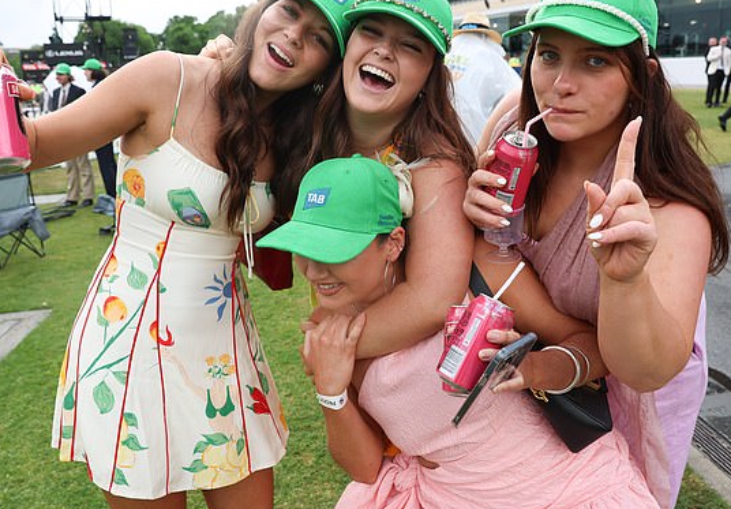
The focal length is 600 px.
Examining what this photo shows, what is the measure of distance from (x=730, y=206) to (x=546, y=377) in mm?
7622

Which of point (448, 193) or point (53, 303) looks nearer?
point (448, 193)

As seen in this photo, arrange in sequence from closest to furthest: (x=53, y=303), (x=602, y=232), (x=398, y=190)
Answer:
(x=602, y=232) < (x=398, y=190) < (x=53, y=303)

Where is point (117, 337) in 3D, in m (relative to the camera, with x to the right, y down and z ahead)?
(-0.76, 0.25, 1.85)

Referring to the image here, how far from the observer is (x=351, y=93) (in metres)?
1.67

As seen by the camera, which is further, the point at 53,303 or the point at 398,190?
the point at 53,303

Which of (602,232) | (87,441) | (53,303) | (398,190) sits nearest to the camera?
(602,232)

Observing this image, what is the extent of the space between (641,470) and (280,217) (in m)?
1.32

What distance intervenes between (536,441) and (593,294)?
418 millimetres

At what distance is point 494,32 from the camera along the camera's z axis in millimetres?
5514

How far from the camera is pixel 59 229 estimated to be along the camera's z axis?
877 centimetres

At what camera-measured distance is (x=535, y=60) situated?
5.37 ft

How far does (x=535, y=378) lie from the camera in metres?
1.49

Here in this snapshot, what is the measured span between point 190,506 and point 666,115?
9.20 feet

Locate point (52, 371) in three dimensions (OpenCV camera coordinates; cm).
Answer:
(-230, 86, 447)

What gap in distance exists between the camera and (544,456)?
1.60 meters

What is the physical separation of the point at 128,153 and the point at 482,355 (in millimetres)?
1266

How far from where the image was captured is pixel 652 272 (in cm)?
138

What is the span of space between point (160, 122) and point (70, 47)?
36.6m

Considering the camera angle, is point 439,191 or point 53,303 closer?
point 439,191

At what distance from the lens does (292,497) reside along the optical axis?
3.07 m

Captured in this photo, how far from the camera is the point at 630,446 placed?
1757 millimetres

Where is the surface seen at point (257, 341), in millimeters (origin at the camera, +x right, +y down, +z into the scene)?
(-385, 309, 2154)
